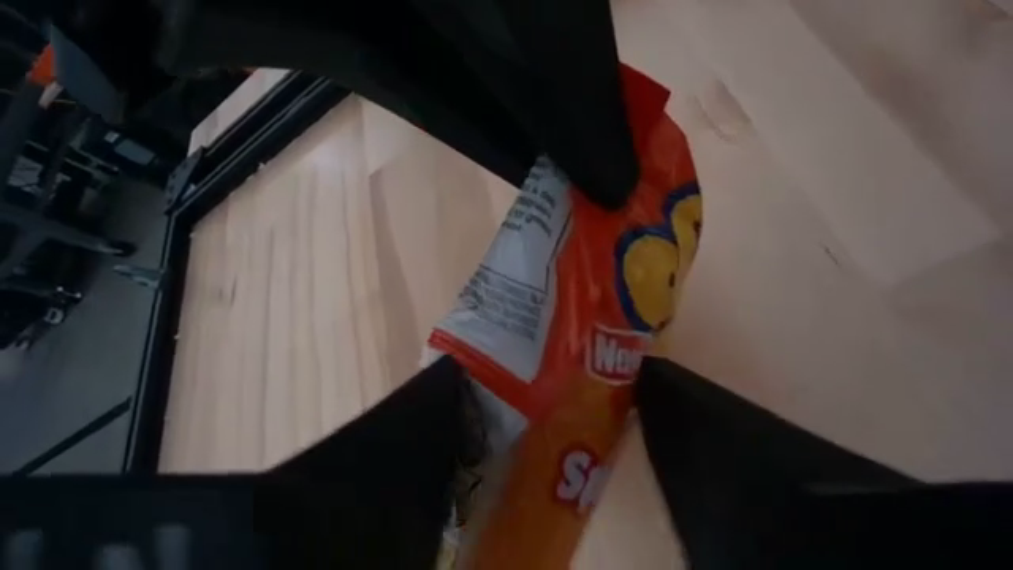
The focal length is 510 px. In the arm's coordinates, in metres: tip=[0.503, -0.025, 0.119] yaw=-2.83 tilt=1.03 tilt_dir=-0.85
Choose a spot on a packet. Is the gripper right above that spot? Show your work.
Packet: pixel (610, 301)
Spot straight below the gripper: (558, 379)
Error right in the picture ≈ 0.020 m
Error up in the picture ≈ 0.006 m
Picture right, in the arm's axes = (cos(yaw), sin(yaw)) = (cos(-2.83), sin(-2.83)) = (-0.952, -0.307)
Picture up, in the arm's axes = (-sin(yaw), cos(yaw)) = (0.307, -0.952)
Move = error right × picture right + error up × picture up = 0.020 × (-0.952, -0.307) + 0.006 × (0.307, -0.952) = (-0.017, -0.012) m
New position = tip + move = (0.503, -0.025) + (-0.017, -0.012) = (0.486, -0.037) m
Length of the move = √((-0.017)² + (-0.012)²) = 0.021 m
Lined up (within 0.02 m)? 0.021 ≥ 0.02, so no
